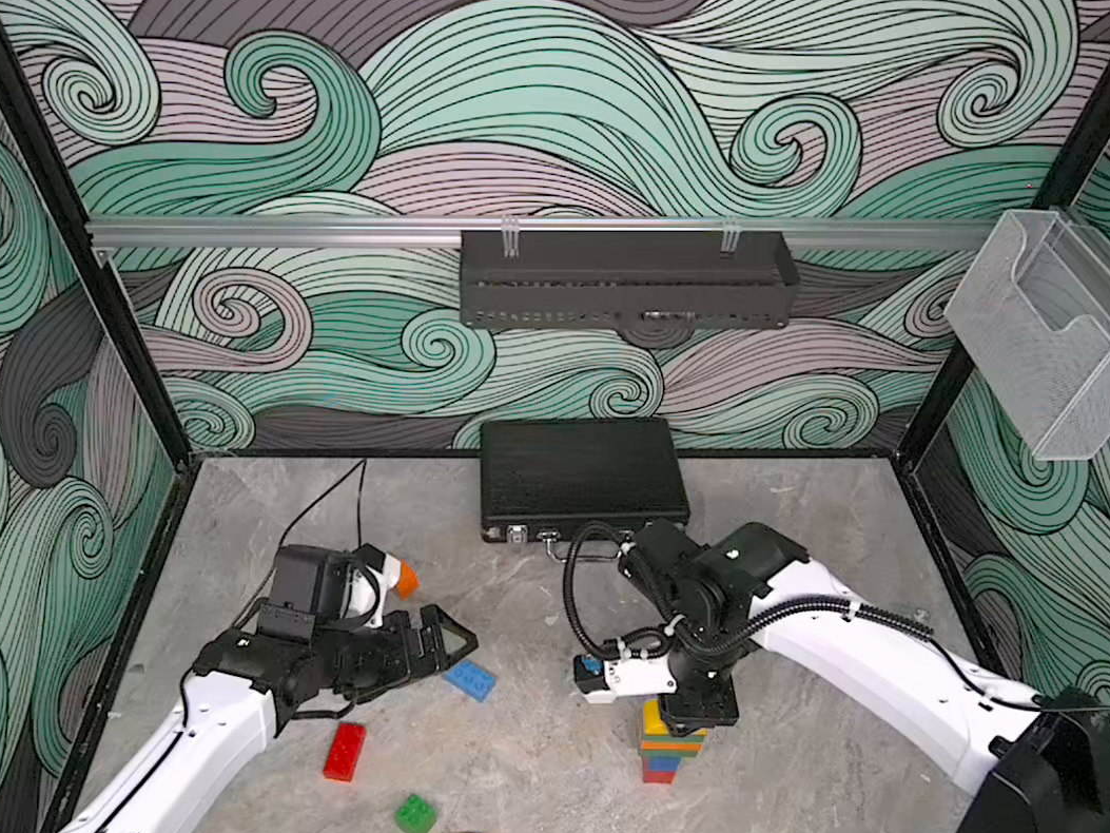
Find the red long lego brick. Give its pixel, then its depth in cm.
(349, 739), 90.9 cm
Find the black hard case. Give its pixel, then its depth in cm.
(536, 479), 113.4 cm
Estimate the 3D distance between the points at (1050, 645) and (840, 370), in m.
0.470
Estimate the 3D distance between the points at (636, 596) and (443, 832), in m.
0.383
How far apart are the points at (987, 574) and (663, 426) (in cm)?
50.7
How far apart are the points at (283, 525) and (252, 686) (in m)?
0.615
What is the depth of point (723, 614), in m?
0.586
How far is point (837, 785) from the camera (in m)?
0.890
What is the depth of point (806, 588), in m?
0.553
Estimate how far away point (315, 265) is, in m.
1.036
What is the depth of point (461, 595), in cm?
106.8
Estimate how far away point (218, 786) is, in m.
0.525
